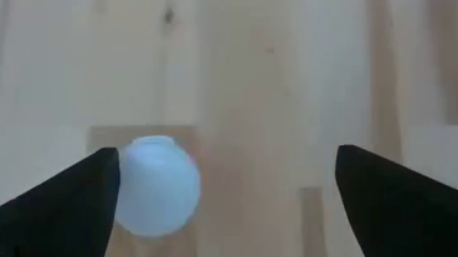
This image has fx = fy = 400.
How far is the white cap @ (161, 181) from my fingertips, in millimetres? 18 millimetres.
